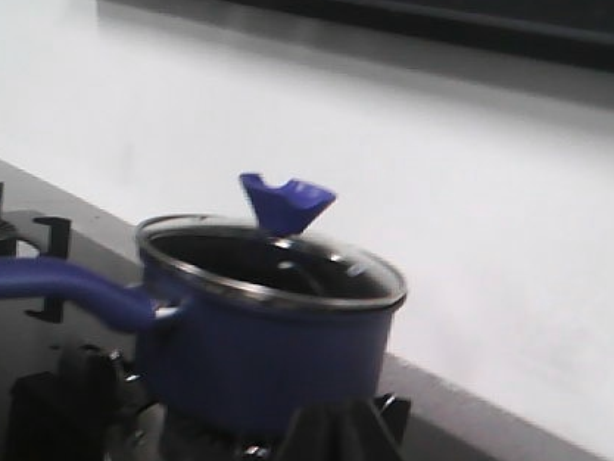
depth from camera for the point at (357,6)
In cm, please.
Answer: 64 centimeters
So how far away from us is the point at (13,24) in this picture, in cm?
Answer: 116 centimeters
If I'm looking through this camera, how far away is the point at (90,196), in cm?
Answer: 106 centimeters
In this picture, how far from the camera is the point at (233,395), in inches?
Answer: 15 inches
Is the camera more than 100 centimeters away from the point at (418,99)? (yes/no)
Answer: No
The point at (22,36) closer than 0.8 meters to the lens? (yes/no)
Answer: No
